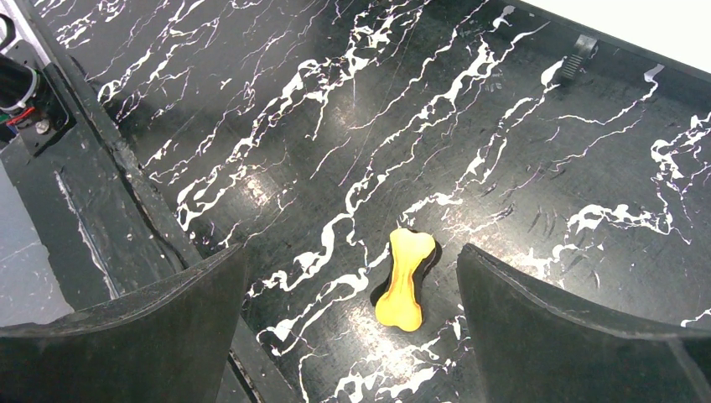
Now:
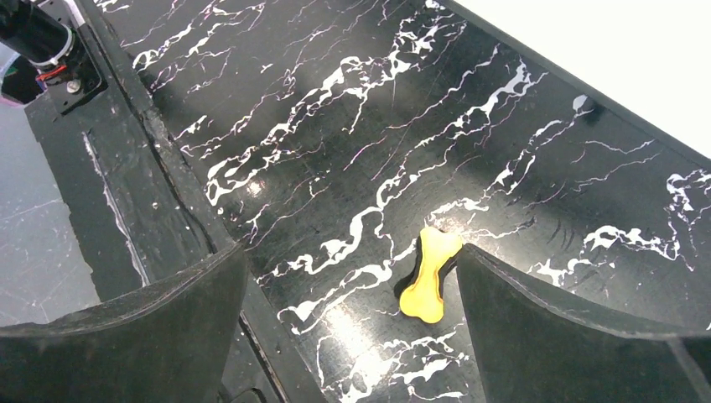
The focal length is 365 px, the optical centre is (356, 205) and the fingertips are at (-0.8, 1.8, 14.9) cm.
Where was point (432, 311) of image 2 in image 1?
[410, 319]
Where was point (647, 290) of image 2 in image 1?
[641, 271]
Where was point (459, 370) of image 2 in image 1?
[447, 378]
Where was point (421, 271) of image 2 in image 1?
[394, 276]
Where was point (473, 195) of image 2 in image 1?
[445, 188]
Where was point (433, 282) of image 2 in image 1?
[408, 287]
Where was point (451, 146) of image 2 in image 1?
[417, 140]
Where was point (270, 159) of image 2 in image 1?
[236, 176]
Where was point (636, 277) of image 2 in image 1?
[628, 257]
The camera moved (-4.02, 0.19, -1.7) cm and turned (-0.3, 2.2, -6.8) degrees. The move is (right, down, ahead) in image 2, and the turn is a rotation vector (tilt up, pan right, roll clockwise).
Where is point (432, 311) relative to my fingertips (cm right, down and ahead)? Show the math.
Match in image 1: (410, 319)
Lens distortion: small
Without the rotation = (410, 319) rotated by (0.3, -2.2, 6.8) degrees = (382, 321)
Disparity in x = 382 - 432 = -50 px
Pixels from centre = 382 - 356 = 26 px
Depth = (focal length * move right - pixels from centre * move ahead) / disparity = (365 * (-4.02) - 26 * (-1.7)) / (-50) = (-1467.3 - (-44.2)) / (-50) = -1423.1 / (-50) = 28.5 cm
Right of the camera = (x - centre x) * depth / focal length = (432 - 356) * 28.5 / 365 = 5.9 cm
Down from the camera = (y - centre y) * depth / focal length = (311 - 205) * 28.5 / 365 = 8.3 cm
Offset = (right, down, depth) - fingertips = (5.9, 8.3, 28.5) - (-0.8, 1.8, 14.9) = (6.7, 6.5, 13.6) cm
Between the fingers? no
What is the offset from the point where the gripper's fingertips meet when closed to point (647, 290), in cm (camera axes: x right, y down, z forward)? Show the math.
Match in image 1: (641, 271)
Lens distortion: small
Without the rotation = (641, 271) rotated by (0.3, -2.2, 6.8) degrees = (610, 299)
Disparity in x = 610 - 647 = -37 px
Pixels from centre = 610 - 356 = 254 px
Depth = (focal length * move right - pixels from centre * move ahead) / disparity = (365 * (-4.02) - 254 * (-1.7)) / (-37) = (-1467.3 - (-431.8)) / (-37) = -1035.5 / (-37) = 28.0 cm
Right of the camera ~ 22.7 cm
Down from the camera ~ 6.7 cm
Offset = (right, down, depth) - fingertips = (22.7, 6.7, 28.0) - (-0.8, 1.8, 14.9) = (23.5, 4.9, 13.1) cm
Between the fingers? no
